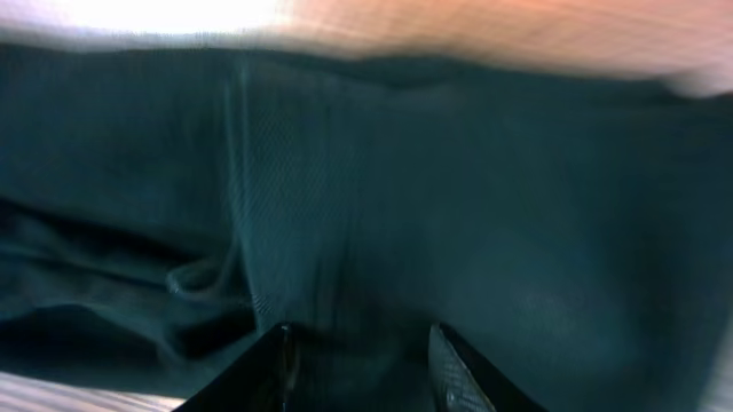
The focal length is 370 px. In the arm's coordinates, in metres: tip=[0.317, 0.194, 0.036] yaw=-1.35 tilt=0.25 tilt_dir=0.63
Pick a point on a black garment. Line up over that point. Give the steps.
Black garment: at (426, 190)
Spot straight below the gripper: (377, 263)
Error right in the image: about 0.019 m
Error up in the image: about 0.030 m
Image right, in the arm's axes = (cos(yaw), sin(yaw)) = (cos(-1.35), sin(-1.35)) = (0.219, -0.976)
Image up, in the arm's axes = (-sin(yaw), cos(yaw)) = (0.976, 0.219)
Move = error right * image right + error up * image up = 0.019 * (0.219, -0.976) + 0.030 * (0.976, 0.219) = (0.033, -0.012) m
Target = tip + move = (0.317, 0.194) + (0.033, -0.012) = (0.350, 0.182) m
Distance to move = sqrt(0.033^2 + (-0.012)^2) = 0.035 m
Lined up already (within 0.02 m)? 0.035 >= 0.02, so no
